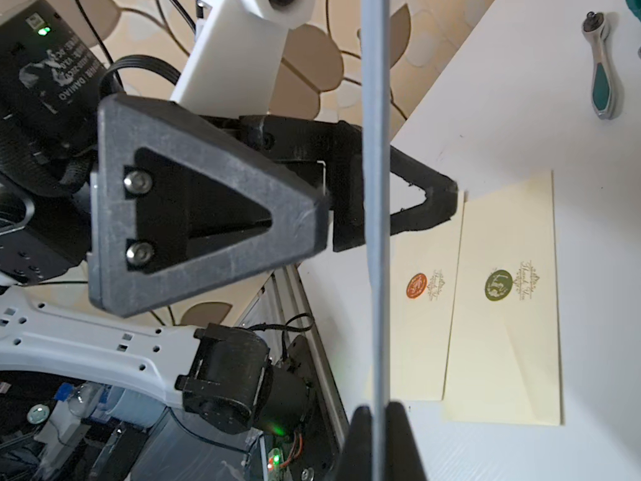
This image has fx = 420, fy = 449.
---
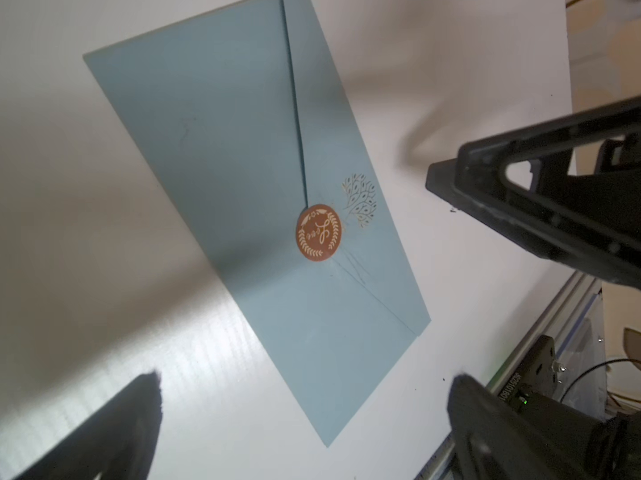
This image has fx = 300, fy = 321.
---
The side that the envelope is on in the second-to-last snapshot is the right.
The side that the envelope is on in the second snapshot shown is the left.
